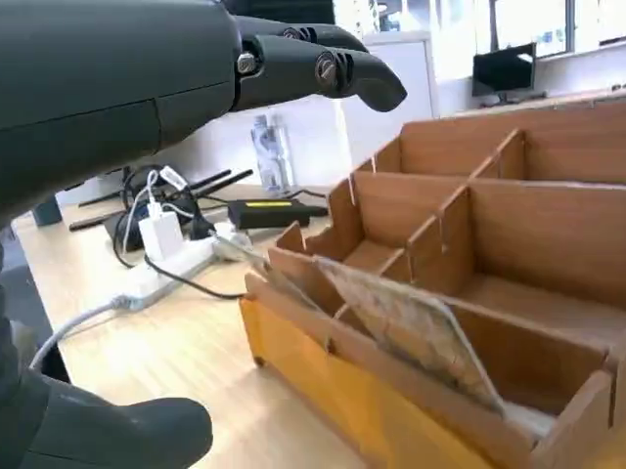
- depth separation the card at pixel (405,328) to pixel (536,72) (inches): 85.8
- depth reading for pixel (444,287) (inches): 8.6
